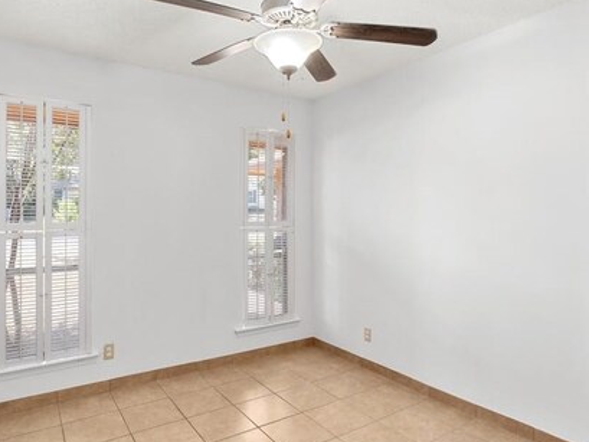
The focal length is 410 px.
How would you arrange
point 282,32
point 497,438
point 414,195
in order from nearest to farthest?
point 282,32 < point 497,438 < point 414,195

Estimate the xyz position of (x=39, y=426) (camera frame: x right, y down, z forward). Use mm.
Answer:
(-1663, 1341, 2563)

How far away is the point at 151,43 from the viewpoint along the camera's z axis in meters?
2.85

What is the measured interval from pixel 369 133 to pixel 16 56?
278cm

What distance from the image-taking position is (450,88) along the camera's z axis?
122 inches

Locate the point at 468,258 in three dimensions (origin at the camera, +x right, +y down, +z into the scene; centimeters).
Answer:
(121, 26, 297)

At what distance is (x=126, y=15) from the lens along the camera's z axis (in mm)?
2430

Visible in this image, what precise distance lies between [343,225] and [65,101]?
8.41 feet

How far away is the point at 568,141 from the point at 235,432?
2.65 metres

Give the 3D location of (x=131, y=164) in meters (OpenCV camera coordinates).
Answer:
(-1.30, -0.45, 3.22)

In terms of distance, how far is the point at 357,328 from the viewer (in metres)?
3.84

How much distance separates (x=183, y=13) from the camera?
2421 mm

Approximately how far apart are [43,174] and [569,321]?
349cm

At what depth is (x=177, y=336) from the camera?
136 inches

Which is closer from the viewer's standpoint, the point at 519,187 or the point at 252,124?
the point at 519,187

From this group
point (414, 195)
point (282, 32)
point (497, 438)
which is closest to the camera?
point (282, 32)

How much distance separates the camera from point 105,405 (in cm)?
289

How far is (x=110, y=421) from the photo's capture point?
2669 mm

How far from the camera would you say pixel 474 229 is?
2.94 m

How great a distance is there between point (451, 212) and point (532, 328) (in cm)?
92

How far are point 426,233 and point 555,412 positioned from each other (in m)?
1.37

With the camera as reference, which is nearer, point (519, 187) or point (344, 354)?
point (519, 187)
